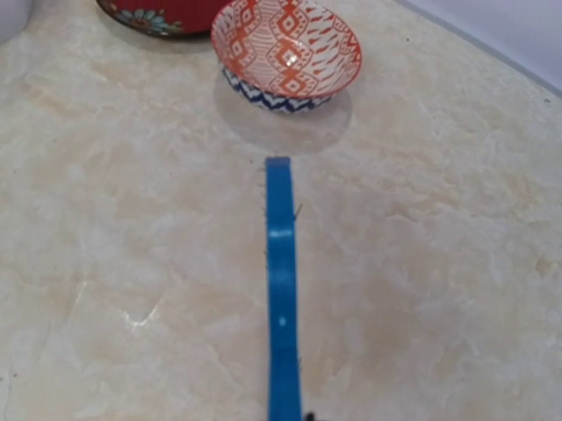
Q1. how far away is point <135, 393> from the camera in this shot
I need it in cm.
A1. approximately 25.1 cm

Q2. hey which is further back, point <327, 96> or point <388, 116>
A2. point <388, 116>

Q3. Am I right that point <299, 39> is closer to the camera than point <453, 302>, or not? Yes or no?
A3. no

Q4. What is the distance between the camera and point <61, 245>? I need it in cm.
A4. approximately 28.2 cm

Q5. Can you tell if point <302, 260> is more than 50 cm away from the camera? Yes or no?
A5. no

